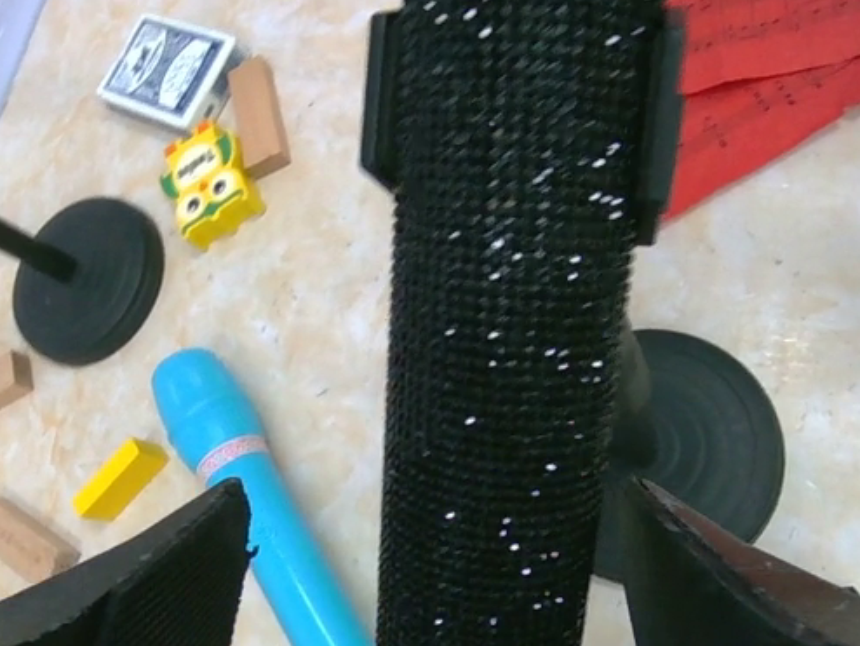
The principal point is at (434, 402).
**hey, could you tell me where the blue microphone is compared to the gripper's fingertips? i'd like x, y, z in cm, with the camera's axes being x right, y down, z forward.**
(-11.0, -1.5, 21.8)

